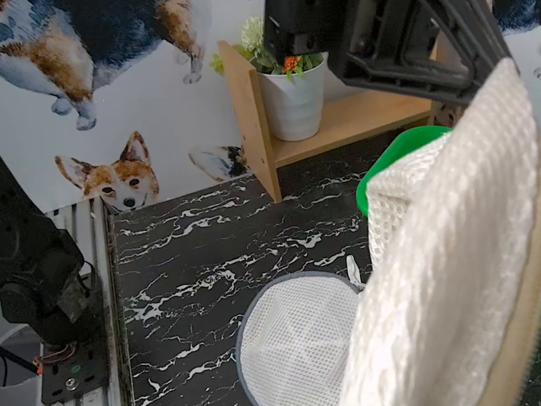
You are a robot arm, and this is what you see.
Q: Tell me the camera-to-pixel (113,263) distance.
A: Around 0.693 m.
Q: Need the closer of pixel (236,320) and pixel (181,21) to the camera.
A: Pixel (236,320).
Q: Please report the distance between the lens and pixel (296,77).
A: Around 0.667 m.
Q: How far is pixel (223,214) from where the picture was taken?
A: Around 0.741 m.
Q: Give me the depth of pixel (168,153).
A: Around 0.849 m.
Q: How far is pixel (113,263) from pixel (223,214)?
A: Around 0.187 m.
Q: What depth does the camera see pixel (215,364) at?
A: Around 0.501 m.
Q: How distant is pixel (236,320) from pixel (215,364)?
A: Around 0.065 m.
